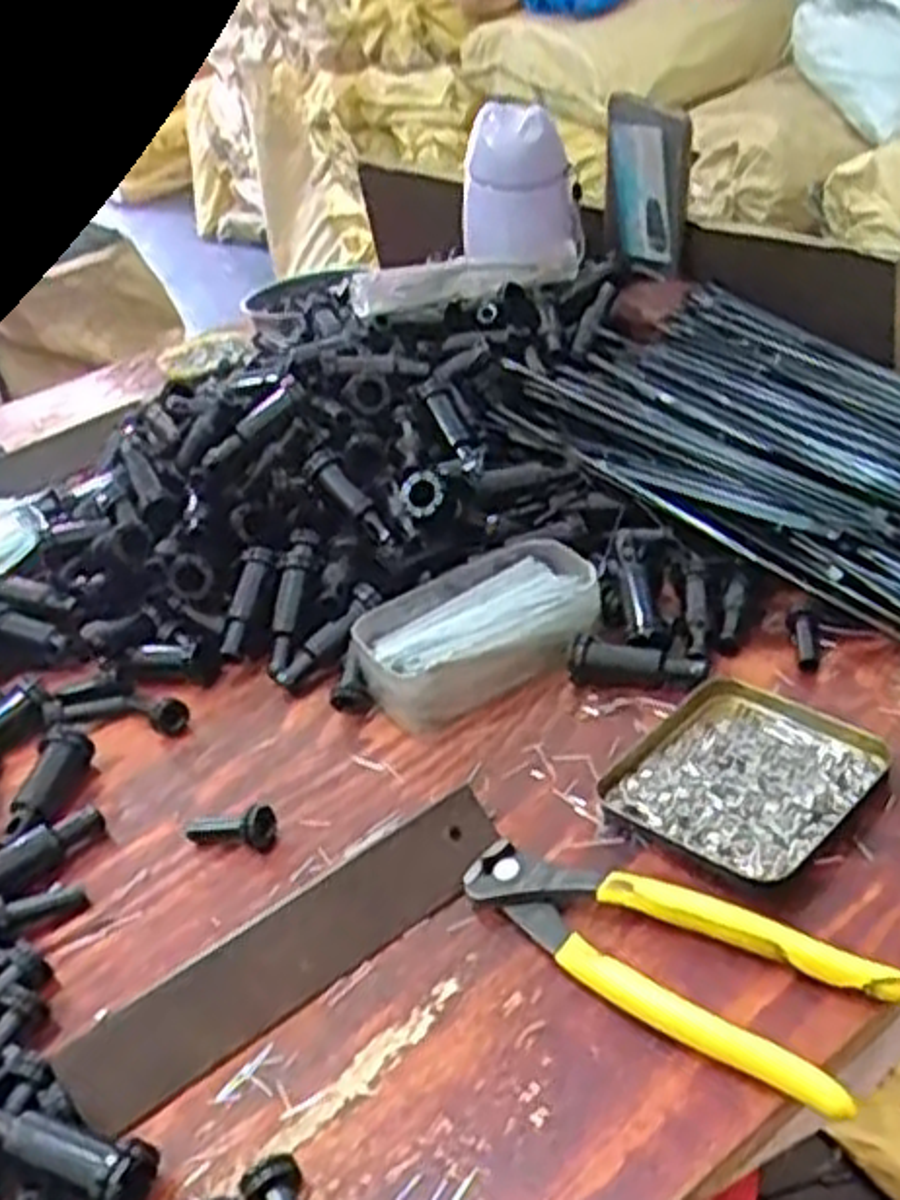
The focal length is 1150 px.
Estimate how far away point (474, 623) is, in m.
0.561
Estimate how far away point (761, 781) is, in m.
0.479
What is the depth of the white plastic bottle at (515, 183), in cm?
77.1
